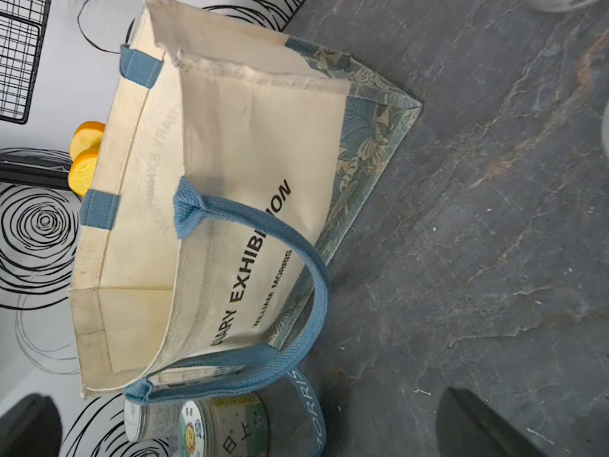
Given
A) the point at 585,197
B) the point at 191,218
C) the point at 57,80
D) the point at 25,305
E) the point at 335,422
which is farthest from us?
the point at 25,305

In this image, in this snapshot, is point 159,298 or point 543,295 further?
point 159,298

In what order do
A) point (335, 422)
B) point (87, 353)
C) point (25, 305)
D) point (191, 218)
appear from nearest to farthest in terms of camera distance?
1. point (191, 218)
2. point (87, 353)
3. point (335, 422)
4. point (25, 305)

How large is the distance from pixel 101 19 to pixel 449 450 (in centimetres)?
64.3

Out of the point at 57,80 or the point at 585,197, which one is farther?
the point at 57,80

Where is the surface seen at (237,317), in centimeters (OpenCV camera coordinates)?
(-5.6, 6.4, 32.7)

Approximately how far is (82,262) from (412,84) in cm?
38.2

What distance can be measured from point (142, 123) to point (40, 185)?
0.563 m

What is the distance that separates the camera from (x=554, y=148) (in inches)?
11.62

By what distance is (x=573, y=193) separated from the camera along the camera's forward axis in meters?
0.286

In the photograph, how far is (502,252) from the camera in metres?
0.318

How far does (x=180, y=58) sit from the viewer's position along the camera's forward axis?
0.239 metres

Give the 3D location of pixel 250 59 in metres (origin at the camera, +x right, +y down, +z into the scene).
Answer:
(-0.041, -0.116, 0.283)

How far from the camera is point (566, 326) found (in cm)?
28.7

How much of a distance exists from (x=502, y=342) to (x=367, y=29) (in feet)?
1.007

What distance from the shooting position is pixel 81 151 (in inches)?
20.15

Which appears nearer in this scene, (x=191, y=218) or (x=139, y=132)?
(x=191, y=218)

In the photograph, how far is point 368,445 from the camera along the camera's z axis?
400 millimetres

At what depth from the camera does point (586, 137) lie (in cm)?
28.1

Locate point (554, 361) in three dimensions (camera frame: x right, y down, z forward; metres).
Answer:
(0.153, 0.075, 0.291)

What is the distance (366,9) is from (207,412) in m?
0.462

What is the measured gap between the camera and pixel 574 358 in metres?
0.283

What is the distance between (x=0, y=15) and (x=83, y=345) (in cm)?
40.5
